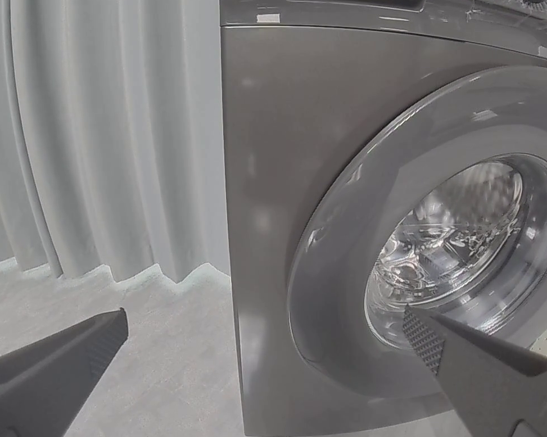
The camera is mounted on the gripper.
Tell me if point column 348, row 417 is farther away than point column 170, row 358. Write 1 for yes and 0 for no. 0
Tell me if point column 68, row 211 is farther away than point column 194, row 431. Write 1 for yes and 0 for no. 1
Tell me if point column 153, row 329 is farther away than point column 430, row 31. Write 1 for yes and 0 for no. 1
